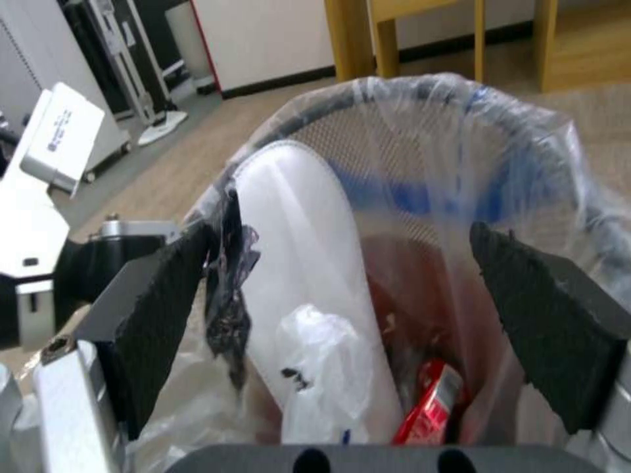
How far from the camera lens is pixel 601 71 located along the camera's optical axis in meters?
0.891

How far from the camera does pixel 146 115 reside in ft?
7.432

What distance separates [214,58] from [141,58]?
0.562 metres

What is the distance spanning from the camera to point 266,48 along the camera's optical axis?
1869 mm

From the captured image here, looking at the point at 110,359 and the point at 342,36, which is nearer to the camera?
the point at 110,359

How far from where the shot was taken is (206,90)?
251.2 centimetres

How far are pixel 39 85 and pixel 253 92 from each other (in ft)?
3.662

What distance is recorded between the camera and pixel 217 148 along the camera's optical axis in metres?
1.580

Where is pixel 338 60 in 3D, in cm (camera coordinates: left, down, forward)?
(-8.8, -51.4, 123.4)

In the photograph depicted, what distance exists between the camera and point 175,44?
249.2cm

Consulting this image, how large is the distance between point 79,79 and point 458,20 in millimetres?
2020

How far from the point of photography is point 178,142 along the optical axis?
1.884 meters

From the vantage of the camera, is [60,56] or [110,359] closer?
[110,359]

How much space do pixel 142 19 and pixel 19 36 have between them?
808mm

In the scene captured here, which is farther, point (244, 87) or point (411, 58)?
point (244, 87)

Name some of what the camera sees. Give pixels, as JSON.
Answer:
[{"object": "black scrap", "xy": [229, 290]}, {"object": "white slipper", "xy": [296, 217]}, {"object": "crushed red can", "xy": [430, 410]}]

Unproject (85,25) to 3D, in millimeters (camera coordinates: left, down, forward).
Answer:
(1546, -1069, 2135)

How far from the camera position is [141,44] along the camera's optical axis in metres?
2.179
